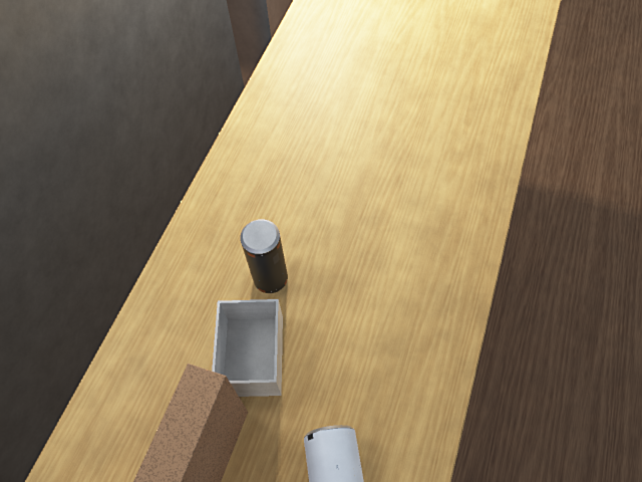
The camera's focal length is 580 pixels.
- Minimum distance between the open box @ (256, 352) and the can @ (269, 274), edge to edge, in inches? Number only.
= 1.4
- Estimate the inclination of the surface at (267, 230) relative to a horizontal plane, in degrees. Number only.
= 0
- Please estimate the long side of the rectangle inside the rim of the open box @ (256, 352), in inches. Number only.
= 4.3
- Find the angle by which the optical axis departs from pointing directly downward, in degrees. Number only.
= 30
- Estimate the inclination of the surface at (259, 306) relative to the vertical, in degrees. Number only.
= 1
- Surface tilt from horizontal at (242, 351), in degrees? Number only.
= 0
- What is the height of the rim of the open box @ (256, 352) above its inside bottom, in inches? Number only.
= 2.4
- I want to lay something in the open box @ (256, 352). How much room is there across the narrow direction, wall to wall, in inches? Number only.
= 3.1
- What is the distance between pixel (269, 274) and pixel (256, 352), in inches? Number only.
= 4.5
